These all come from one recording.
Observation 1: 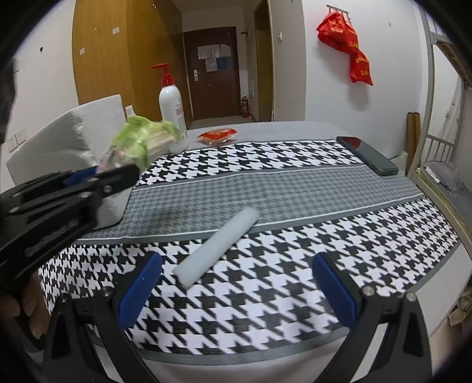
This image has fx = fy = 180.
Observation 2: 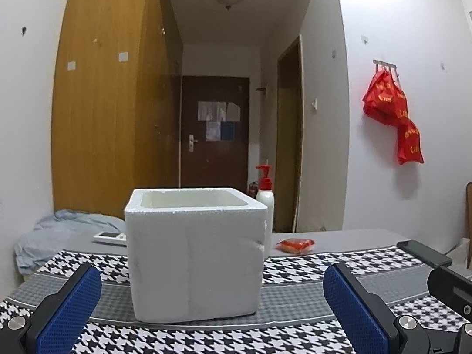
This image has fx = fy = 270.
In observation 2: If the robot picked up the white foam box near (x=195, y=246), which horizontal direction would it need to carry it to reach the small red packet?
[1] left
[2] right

2

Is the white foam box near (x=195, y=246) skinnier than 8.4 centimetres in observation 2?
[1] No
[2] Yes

1

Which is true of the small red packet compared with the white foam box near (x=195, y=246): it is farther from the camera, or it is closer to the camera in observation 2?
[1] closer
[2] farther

2

